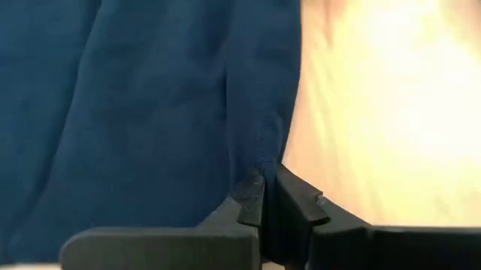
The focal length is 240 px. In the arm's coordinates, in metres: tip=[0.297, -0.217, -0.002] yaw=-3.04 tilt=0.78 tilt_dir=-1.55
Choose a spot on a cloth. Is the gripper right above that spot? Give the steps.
Cloth: at (149, 82)
Going straight down, the gripper lands at: (262, 185)
Gap right in the image ≈ -0.062 m
Gap up in the image ≈ 0.058 m
Image right, in the arm's axes = (cos(yaw), sin(yaw)) = (cos(-3.04), sin(-3.04)) = (-0.995, -0.101)
Image up, in the arm's axes = (-sin(yaw), cos(yaw)) = (0.101, -0.995)
Move = gap right × image right + gap up × image up = -0.062 × (-0.995, -0.101) + 0.058 × (0.101, -0.995) = (0.068, -0.051) m
New position = tip + move = (0.297, -0.217) + (0.068, -0.051) = (0.365, -0.268) m
Length of the move = √(0.068² + (-0.051)²) = 0.085 m
Lined up (within 0.02 m)? 0.085 ≥ 0.02, so no
